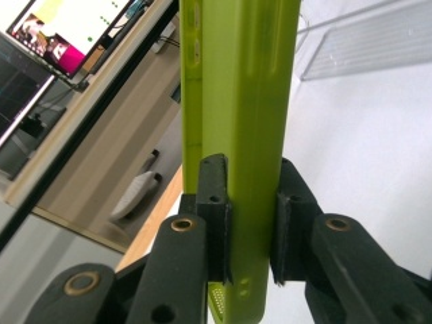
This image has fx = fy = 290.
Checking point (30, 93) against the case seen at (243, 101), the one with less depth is the case seen at (243, 101).
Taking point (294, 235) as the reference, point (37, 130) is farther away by 1.58 m.
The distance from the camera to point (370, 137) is 0.27 m.
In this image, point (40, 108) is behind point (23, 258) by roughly 0.59 m.
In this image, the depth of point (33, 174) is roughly 1.22 m.
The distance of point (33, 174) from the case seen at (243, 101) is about 1.39 m.
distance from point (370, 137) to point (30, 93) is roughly 1.74 m
